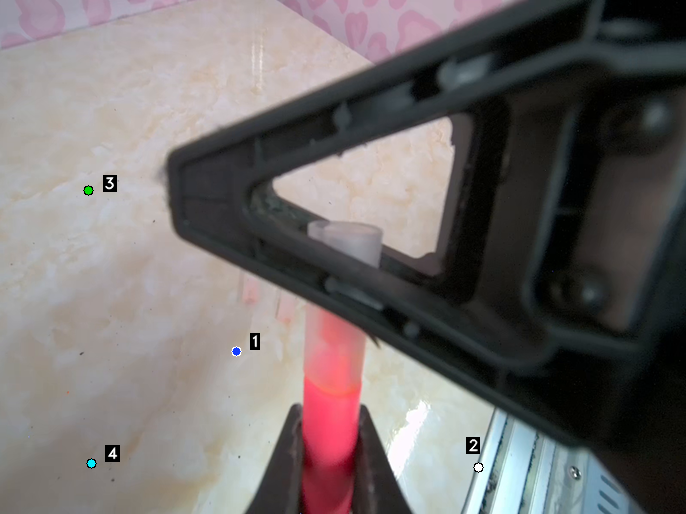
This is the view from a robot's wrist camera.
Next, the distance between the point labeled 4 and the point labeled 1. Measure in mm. 116 mm
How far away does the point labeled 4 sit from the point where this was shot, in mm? 192 mm
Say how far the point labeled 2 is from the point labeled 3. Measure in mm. 453 mm
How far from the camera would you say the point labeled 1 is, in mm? 252 mm
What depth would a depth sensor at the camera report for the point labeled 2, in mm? 260 mm
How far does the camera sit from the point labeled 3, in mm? 286 mm
